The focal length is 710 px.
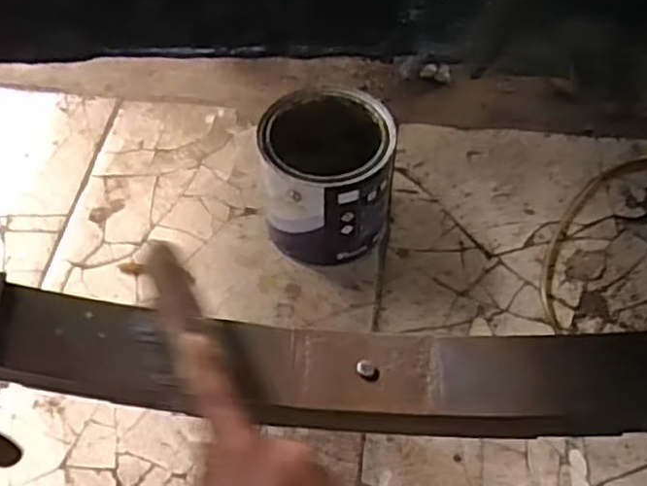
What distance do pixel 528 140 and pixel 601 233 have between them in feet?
0.506

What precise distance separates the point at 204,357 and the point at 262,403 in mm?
57

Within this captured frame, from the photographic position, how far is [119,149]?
36.82 inches

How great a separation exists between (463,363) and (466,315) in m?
0.295

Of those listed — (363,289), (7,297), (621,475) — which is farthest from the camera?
(363,289)

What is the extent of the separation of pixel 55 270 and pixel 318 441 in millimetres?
370

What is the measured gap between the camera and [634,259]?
0.834 m

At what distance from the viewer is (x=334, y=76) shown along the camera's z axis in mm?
1009

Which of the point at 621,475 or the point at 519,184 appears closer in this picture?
the point at 621,475

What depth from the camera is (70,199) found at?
35.24 inches

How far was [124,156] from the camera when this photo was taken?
3.050ft

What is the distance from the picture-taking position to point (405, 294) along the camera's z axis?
2.687 feet

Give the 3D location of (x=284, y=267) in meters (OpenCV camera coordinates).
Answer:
(-0.046, 0.029, 0.839)

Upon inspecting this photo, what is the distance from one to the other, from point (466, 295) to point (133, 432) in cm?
39.2

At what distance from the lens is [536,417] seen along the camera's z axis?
0.508 m

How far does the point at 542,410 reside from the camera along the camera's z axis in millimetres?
508

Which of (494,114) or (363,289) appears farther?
(494,114)

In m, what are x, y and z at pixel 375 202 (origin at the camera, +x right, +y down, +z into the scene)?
(0.056, -0.044, 0.775)

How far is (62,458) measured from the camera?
0.716m

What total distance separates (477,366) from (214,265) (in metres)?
0.409

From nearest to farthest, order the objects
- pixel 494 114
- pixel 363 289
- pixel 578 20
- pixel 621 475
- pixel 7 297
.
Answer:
1. pixel 578 20
2. pixel 7 297
3. pixel 621 475
4. pixel 363 289
5. pixel 494 114

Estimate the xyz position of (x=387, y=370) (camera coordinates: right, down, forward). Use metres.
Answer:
(0.045, 0.091, 0.514)

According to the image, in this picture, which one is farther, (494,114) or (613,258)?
(494,114)
